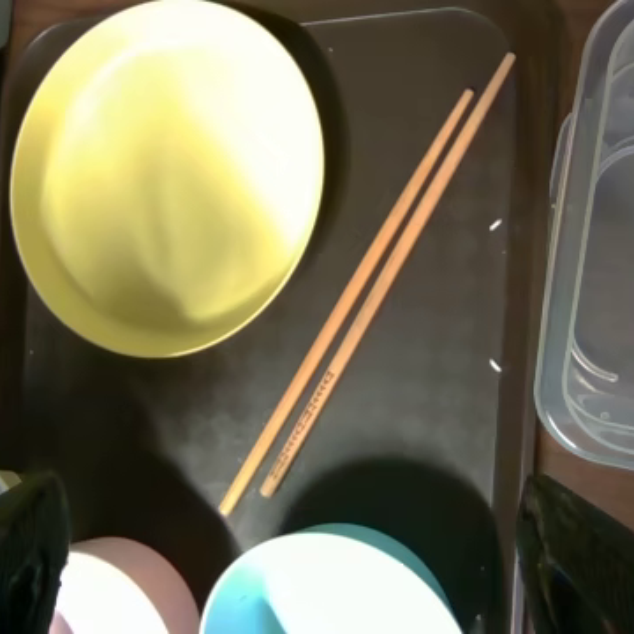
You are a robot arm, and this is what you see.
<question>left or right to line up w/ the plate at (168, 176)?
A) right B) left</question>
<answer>B)</answer>
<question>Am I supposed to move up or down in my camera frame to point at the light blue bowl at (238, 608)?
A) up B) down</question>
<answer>B)</answer>
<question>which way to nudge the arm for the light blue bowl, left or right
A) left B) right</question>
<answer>A)</answer>
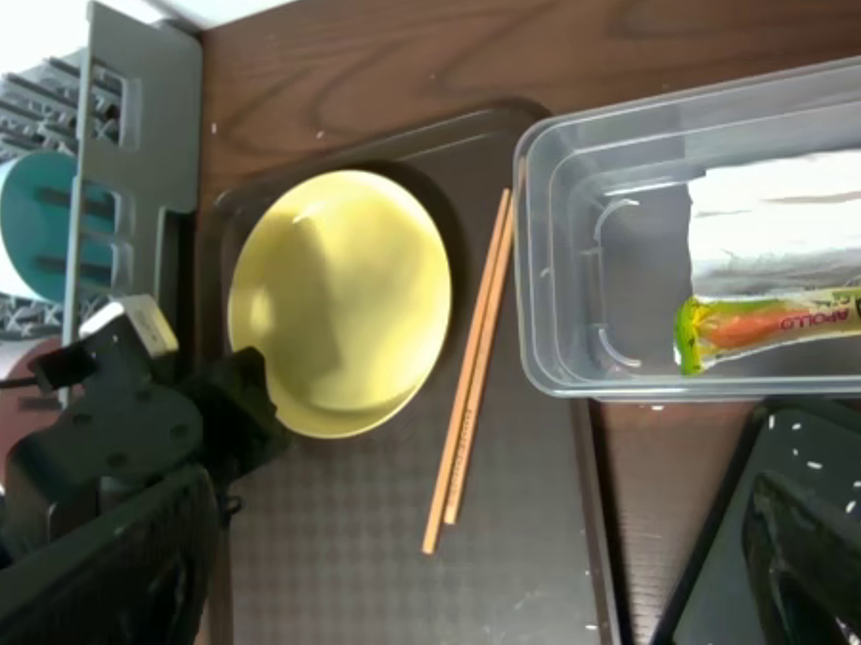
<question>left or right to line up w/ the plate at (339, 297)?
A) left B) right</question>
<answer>A)</answer>
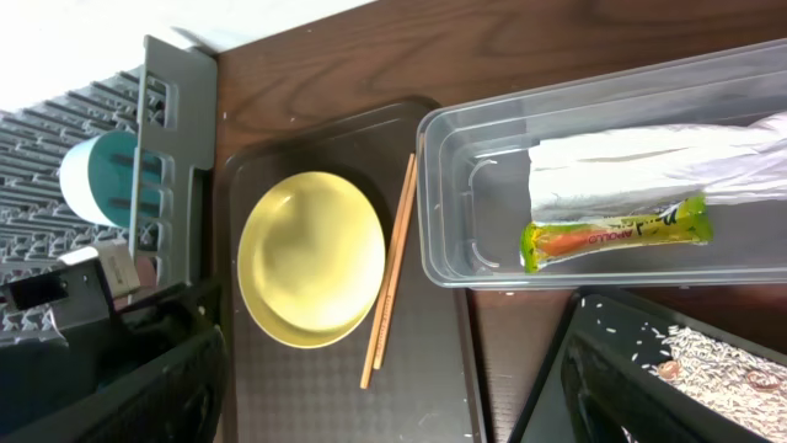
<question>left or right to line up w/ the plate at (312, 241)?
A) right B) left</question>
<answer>B)</answer>
